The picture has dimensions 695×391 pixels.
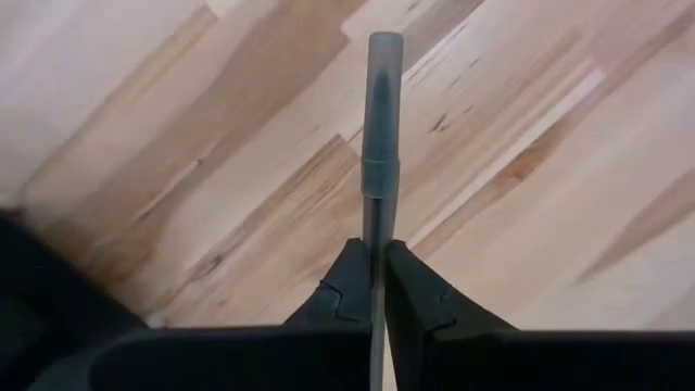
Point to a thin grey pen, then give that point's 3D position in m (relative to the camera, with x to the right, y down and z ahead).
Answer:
[381,114], at (0.008, -0.022, 0.091)

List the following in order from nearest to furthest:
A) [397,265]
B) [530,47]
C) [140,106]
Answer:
[397,265] → [140,106] → [530,47]

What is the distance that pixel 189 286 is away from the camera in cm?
21.1

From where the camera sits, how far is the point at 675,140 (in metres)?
0.238

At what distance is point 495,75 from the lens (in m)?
0.212

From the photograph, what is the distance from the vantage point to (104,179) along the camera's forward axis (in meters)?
0.192

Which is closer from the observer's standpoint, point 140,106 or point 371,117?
point 371,117

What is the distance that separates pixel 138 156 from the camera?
7.57 inches

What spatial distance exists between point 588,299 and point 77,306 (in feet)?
1.071

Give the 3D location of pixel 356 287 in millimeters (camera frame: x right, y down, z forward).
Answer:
(1, 18, 73)

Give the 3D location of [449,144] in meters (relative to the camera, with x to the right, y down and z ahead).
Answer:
(0.061, -0.033, 0.217)

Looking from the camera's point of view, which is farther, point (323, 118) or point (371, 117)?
point (323, 118)

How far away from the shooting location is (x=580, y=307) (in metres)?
0.255

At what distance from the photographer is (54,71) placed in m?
0.179

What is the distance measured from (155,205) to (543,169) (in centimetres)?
24.0

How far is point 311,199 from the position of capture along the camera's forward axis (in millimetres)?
211

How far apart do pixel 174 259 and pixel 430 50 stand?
0.193 metres

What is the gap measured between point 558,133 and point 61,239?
305mm
